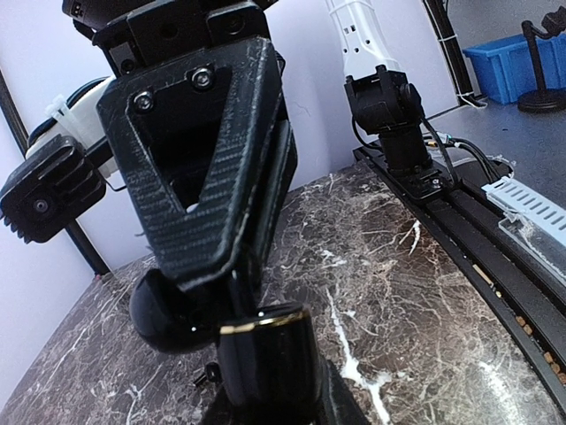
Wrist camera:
Find the depth of point (x=355, y=247). Use cm. Round it. Tell me briefly. -> Roughly 33cm from the viewpoint.
Straight-line distance, point (x=458, y=158) to point (x=409, y=51) in cm? Round it. Tell me briefly. -> Roughly 31cm.
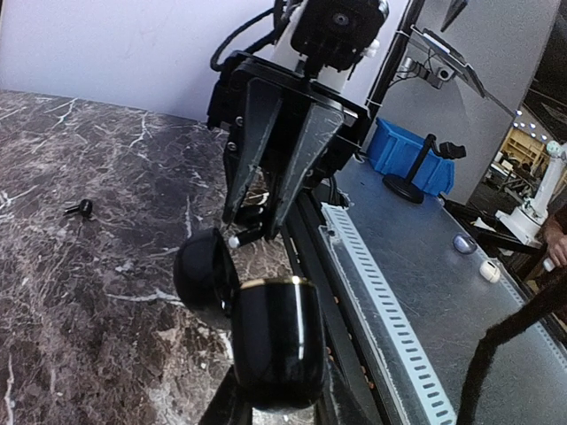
Find the depth of point (x=329, y=43). Use cm. Round it. Tell me briefly. -> Roughly 13cm from the viewpoint.
Straight-line distance, point (x=459, y=121) to point (x=153, y=157) in cm? Round it. Tell me briefly. -> Roughly 113cm.
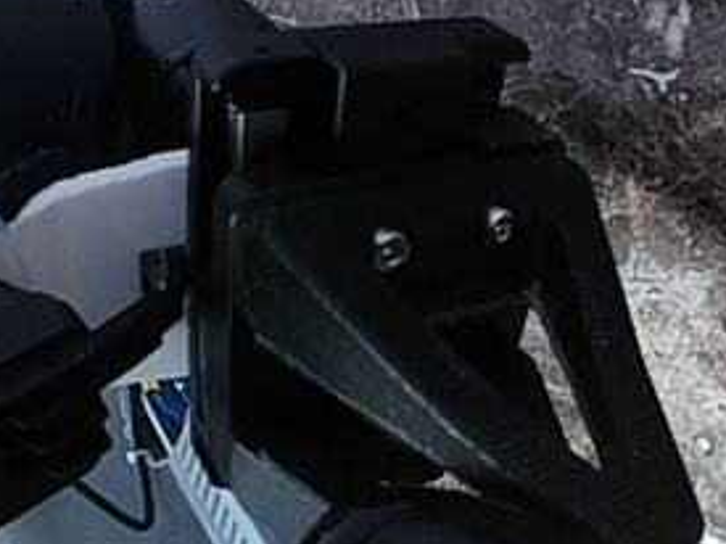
Find the depth of point (x=9, y=114). Use cm. Round it. Tell me briefly. -> Roughly 19cm from the viewpoint.
Straight-line distance, point (x=162, y=497) to point (x=561, y=352) in cm? Round it. Tell me briefly. -> Roughly 41cm.
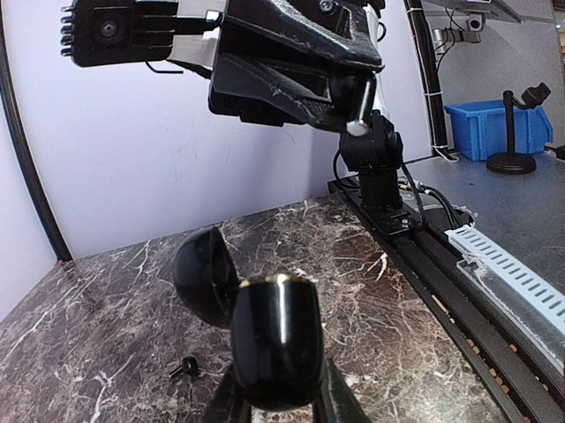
Find the depth of point (x=523, y=257). Use cm. Round it. Tell me briefly. -> Roughly 26cm from the viewpoint.
Straight-line distance, point (x=290, y=152) to point (x=489, y=30) in cm? Round it. Tell me briefly. -> Roughly 85cm.
